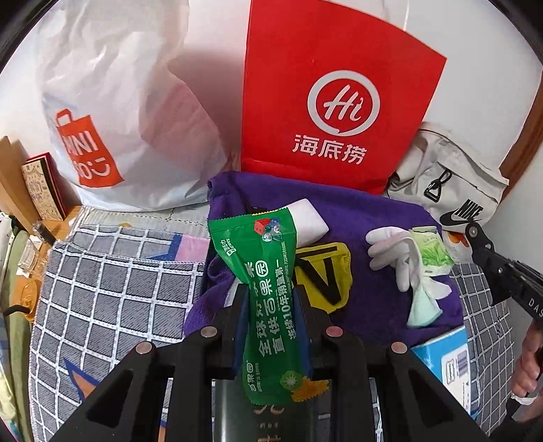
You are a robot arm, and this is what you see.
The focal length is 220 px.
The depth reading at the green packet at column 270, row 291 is twelve centimetres.
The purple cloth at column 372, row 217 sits thirty-one centimetres from the camera.
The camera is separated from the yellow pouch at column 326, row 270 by twenty-two centimetres.
